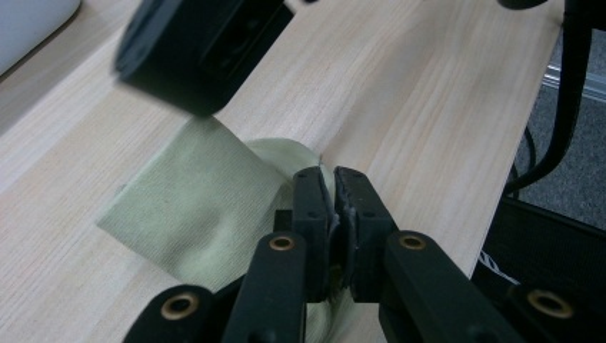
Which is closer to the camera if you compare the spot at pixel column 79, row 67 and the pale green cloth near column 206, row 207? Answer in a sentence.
Looking at the spot at pixel column 79, row 67 and the pale green cloth near column 206, row 207, the camera sits closer to the pale green cloth near column 206, row 207.
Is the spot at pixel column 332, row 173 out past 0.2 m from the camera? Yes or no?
No
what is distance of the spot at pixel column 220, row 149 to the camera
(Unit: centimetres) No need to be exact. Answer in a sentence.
The camera is separated from the spot at pixel column 220, row 149 by 9 cm.
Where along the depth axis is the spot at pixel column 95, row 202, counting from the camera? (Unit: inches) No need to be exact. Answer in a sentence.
The camera is separated from the spot at pixel column 95, row 202 by 5 in.
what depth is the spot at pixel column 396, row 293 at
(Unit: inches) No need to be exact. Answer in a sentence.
In this image, the depth of the spot at pixel column 396, row 293 is roughly 3 in.
